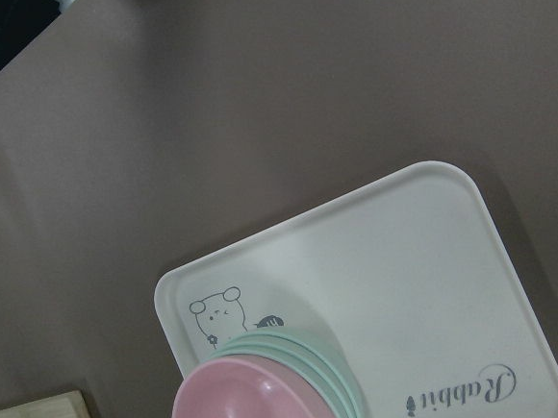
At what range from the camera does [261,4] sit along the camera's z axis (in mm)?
359

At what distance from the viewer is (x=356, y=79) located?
336 millimetres

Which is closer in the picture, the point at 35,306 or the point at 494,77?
the point at 494,77

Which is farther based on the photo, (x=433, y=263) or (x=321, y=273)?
(x=321, y=273)

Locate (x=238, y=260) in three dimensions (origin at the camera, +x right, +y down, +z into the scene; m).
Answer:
(-0.036, 0.046, 0.395)

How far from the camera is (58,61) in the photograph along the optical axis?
454 millimetres

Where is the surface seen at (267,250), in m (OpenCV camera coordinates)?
(-0.009, 0.035, 0.382)

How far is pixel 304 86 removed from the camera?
353mm

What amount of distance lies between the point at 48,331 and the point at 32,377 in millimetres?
71

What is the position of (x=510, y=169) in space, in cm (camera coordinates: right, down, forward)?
(15.9, -2.7, 30.2)

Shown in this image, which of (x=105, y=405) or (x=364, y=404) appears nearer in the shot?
(x=364, y=404)

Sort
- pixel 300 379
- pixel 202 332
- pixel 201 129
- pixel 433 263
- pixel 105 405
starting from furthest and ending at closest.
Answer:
pixel 105 405, pixel 202 332, pixel 201 129, pixel 433 263, pixel 300 379

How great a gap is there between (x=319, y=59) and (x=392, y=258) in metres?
0.165

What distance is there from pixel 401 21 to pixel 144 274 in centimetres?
32.5

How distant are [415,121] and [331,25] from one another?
0.323 ft

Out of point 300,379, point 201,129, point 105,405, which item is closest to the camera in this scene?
point 300,379

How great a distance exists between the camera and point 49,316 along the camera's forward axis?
0.510 metres

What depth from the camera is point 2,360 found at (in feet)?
1.827

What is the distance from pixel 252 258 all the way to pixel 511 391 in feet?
0.727

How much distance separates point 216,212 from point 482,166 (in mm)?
222

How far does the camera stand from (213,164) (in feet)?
1.301

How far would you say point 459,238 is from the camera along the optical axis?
0.318 m

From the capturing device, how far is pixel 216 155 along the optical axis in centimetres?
39.4
